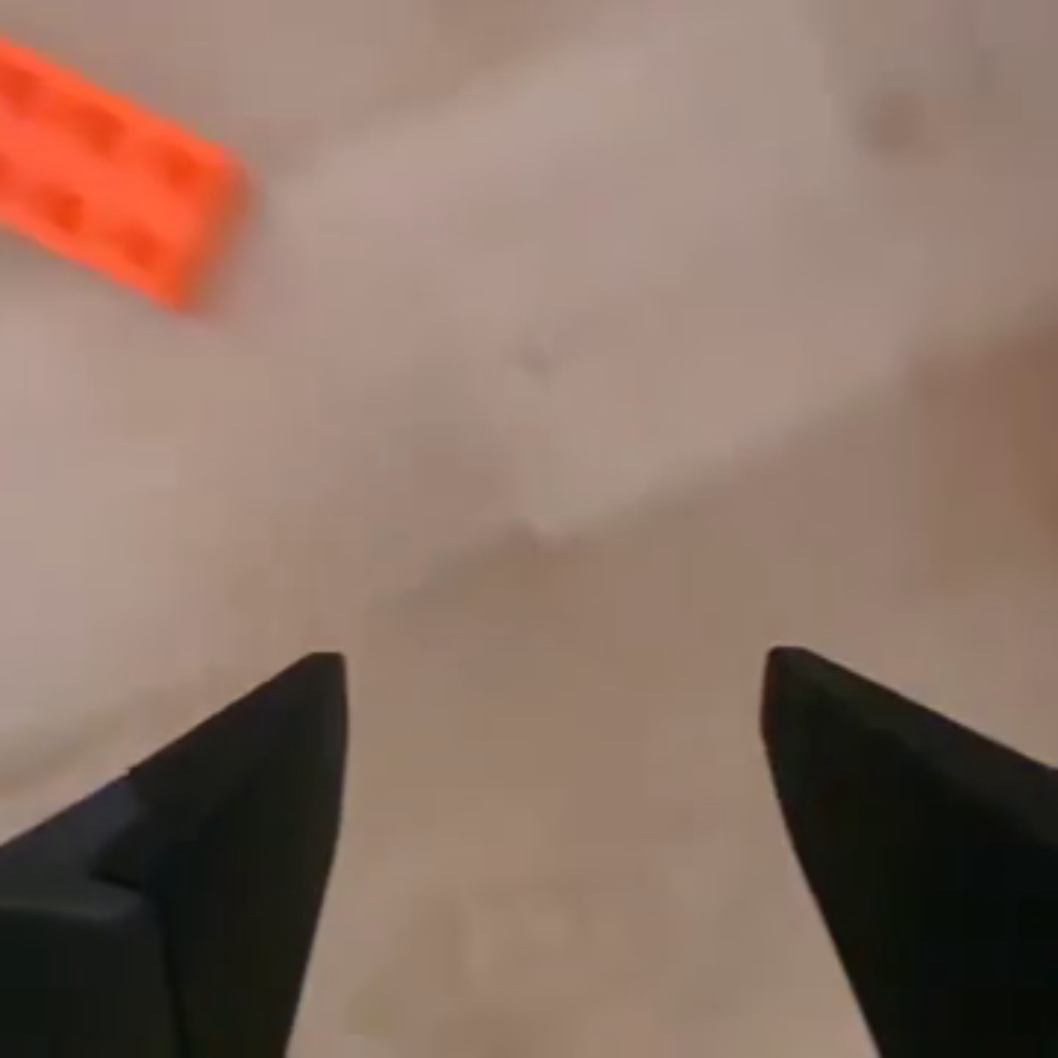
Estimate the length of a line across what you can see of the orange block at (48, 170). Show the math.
Physical span: about 3.1 cm
Edge pixels: (18, 232), (92, 82)
Apparent span = sqrt((92 - 18)^2 + (232 - 82)^2) = 167 px
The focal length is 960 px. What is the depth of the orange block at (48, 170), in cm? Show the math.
Distance from the camera = focal length * physical span / apparent span = 960 * 3.1 / 167 = 17.8 cm
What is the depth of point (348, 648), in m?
0.21
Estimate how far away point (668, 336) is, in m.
0.21
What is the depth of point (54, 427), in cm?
19.8
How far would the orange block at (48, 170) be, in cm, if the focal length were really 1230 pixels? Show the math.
Distance from the camera = focal length * physical span / apparent span = 1230 * 3.1 / 167 = 22.8 cm
